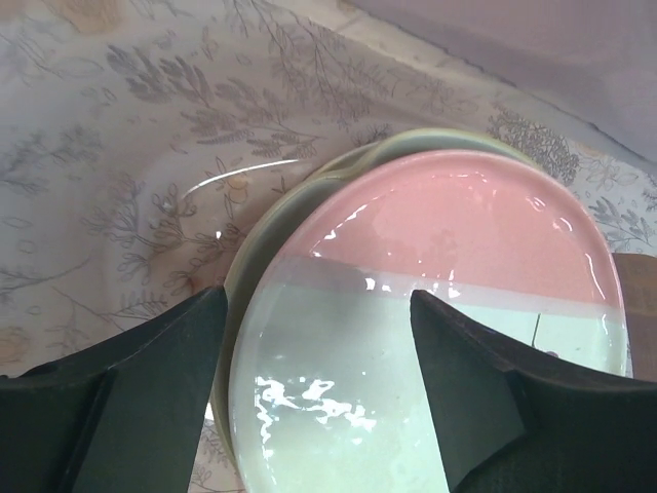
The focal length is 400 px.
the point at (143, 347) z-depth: 0.088 meters
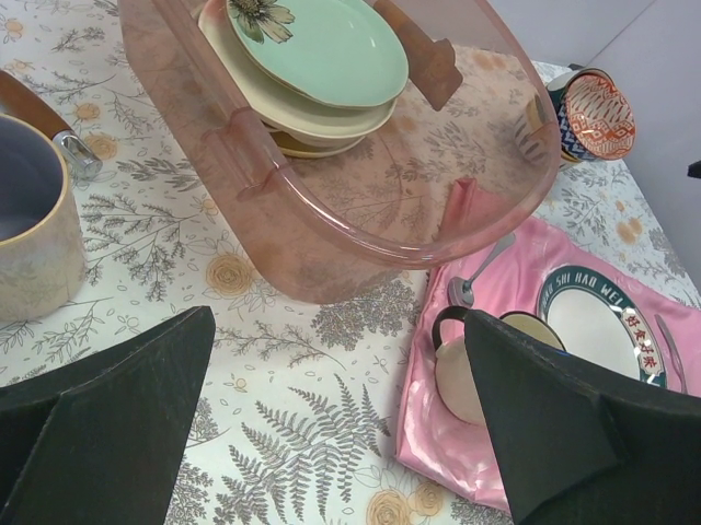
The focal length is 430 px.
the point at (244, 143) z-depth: 0.245 meters
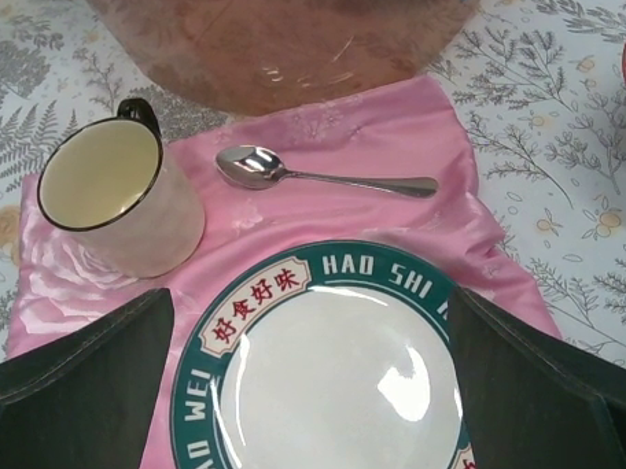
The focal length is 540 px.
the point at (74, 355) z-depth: 0.094 meters
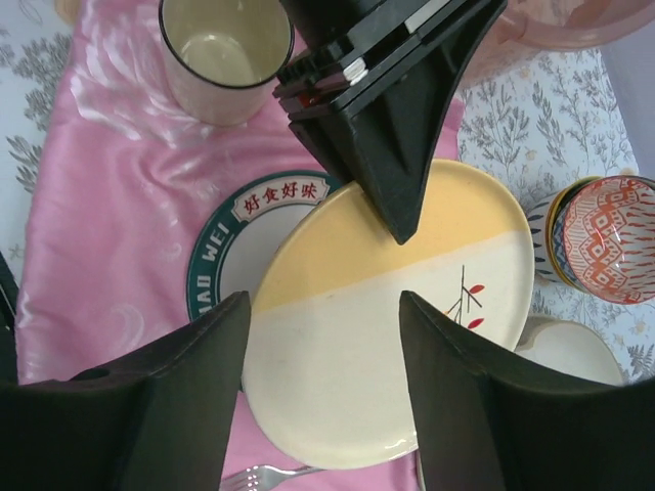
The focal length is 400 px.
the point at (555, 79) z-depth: 0.496 meters
